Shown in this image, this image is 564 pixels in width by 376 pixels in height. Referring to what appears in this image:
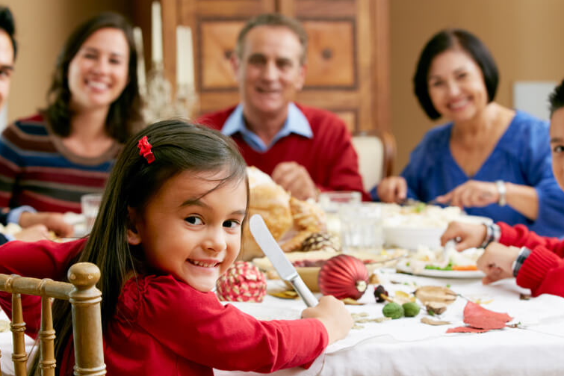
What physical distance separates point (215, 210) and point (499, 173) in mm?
1738

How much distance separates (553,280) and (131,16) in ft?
12.7

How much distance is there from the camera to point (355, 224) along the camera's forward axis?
150 cm

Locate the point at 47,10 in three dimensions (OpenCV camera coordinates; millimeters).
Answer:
(-1429, -1083, 4144)

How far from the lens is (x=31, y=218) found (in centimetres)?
184

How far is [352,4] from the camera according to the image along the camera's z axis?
3.88 metres

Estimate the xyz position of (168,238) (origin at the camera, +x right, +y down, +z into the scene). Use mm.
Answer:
(-137, 61, 822)

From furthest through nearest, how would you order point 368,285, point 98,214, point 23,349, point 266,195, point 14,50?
1. point 14,50
2. point 266,195
3. point 368,285
4. point 98,214
5. point 23,349

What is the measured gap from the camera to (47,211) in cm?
232

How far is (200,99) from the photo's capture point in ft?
12.5

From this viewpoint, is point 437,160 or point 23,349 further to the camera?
point 437,160

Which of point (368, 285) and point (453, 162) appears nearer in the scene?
point (368, 285)

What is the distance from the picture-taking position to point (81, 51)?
8.01ft

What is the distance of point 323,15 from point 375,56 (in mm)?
384

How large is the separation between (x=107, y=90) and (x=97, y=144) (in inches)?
7.8

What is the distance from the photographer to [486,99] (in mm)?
2483

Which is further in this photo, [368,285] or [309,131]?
[309,131]

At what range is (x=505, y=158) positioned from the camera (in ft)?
7.75

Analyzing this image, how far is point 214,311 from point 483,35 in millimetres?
4056

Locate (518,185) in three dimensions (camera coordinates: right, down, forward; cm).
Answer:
(79, -1, 224)

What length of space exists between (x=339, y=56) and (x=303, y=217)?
2.51 meters

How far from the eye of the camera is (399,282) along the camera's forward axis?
1232 millimetres

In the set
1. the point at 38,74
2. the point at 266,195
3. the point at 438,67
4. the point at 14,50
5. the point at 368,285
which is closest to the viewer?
the point at 368,285
